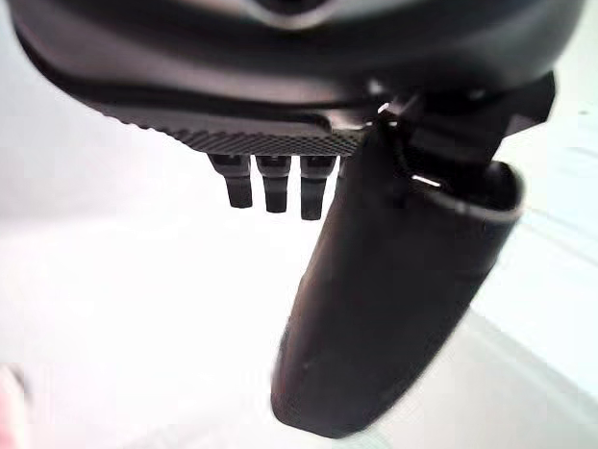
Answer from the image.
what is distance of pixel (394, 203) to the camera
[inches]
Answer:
2.4 inches.
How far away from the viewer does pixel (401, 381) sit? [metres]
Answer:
0.083 metres.
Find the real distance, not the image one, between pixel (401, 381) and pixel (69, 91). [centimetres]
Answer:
10.2 centimetres.
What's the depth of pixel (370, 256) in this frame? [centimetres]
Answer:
6.5 centimetres.
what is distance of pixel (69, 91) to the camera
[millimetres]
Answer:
48 millimetres.
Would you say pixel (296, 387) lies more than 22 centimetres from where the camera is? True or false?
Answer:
False.
